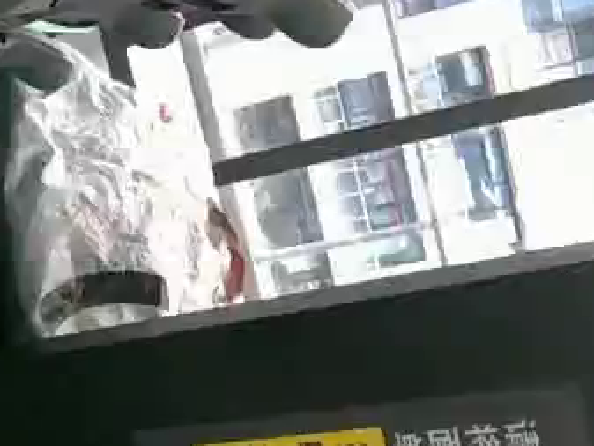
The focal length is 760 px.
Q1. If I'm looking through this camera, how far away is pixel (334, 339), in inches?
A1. 12.5 inches.

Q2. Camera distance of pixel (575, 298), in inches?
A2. 12.0 inches.

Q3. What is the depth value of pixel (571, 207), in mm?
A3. 2114 millimeters.

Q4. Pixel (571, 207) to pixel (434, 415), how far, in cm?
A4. 191.7 centimeters.

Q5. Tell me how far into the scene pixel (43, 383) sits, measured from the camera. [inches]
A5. 13.4 inches.

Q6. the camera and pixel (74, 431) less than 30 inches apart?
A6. Yes.

